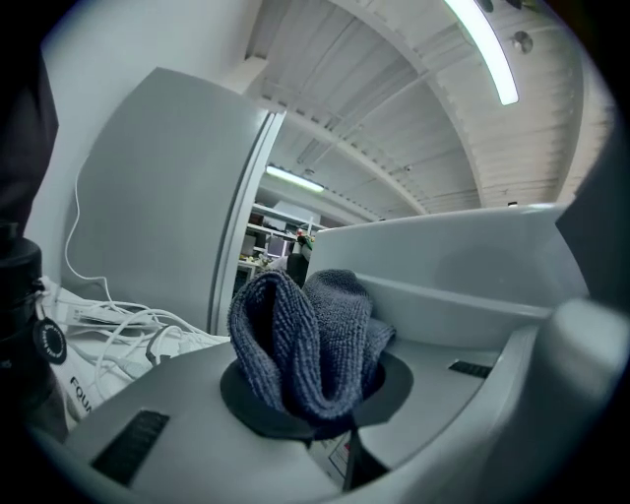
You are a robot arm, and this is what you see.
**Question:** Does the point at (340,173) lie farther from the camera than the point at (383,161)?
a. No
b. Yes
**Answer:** b. Yes

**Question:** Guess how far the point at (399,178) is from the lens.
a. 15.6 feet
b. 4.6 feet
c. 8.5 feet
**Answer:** c. 8.5 feet

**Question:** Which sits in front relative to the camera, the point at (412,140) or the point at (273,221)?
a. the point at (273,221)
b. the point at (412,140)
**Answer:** b. the point at (412,140)

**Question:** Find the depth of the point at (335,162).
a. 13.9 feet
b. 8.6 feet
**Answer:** b. 8.6 feet

